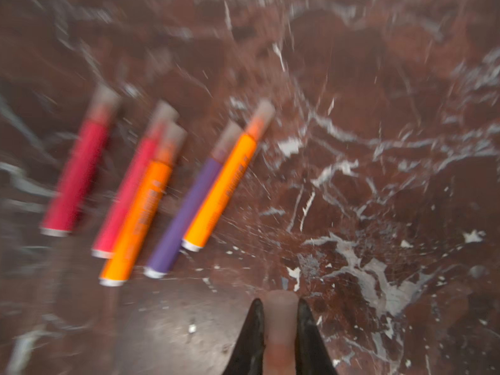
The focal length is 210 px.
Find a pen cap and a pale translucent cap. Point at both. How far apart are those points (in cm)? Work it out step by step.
Pen cap: at (264, 113), depth ~ 18.9 cm
Pale translucent cap: at (232, 131), depth ~ 18.7 cm
Difference in the image plane ~ 3.1 cm
Depth difference = 18.9 - 18.7 = 0.2 cm
Straight-line distance = sqrt(difference in the image plane**2 + depth difference**2) = sqrt(3.1**2 + 0.2**2) = 3.1 cm
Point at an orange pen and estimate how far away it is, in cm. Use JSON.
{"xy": [138, 220], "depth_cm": 17.5}
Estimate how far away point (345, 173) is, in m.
0.182
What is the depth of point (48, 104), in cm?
22.5
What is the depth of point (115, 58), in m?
0.232
